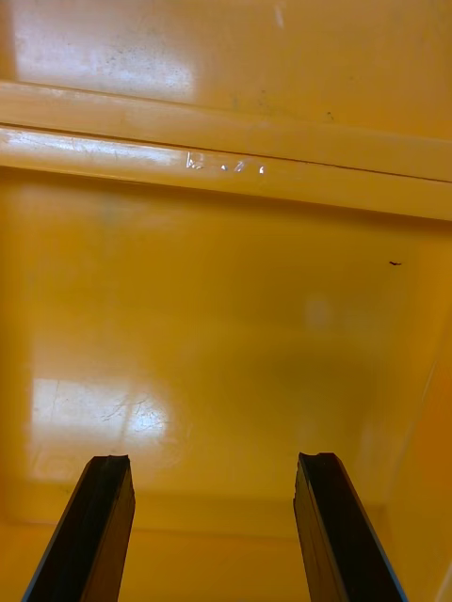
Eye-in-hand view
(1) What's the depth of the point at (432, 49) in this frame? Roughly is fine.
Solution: It's 19 cm away.
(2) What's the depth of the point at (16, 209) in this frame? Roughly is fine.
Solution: It's 21 cm away.
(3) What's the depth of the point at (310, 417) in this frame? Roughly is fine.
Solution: It's 26 cm away.
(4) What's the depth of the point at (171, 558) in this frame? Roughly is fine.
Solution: It's 29 cm away.
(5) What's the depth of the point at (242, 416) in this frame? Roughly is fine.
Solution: It's 26 cm away.
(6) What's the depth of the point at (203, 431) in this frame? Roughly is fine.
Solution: It's 27 cm away.
